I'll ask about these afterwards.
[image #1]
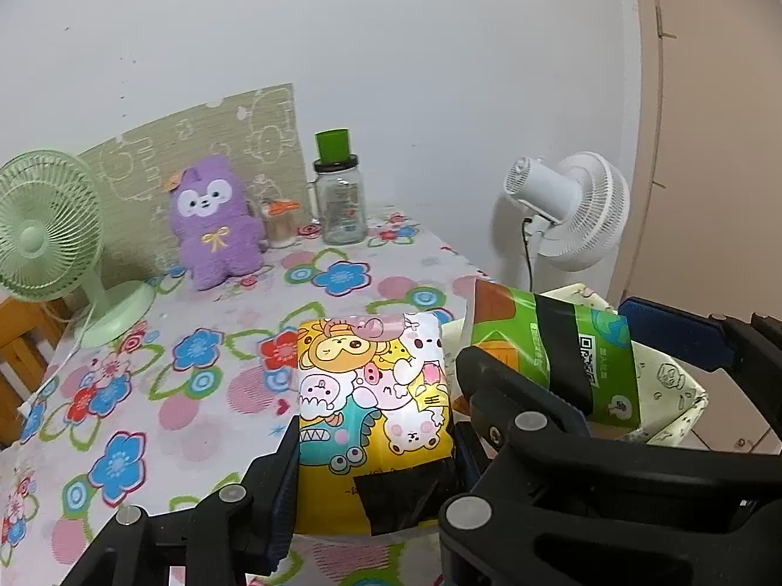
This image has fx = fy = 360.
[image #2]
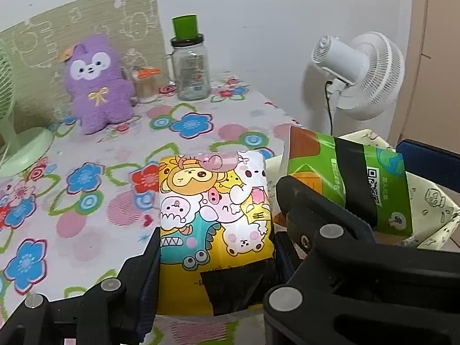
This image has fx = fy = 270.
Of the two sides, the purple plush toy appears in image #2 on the left.
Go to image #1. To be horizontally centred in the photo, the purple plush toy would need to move right.
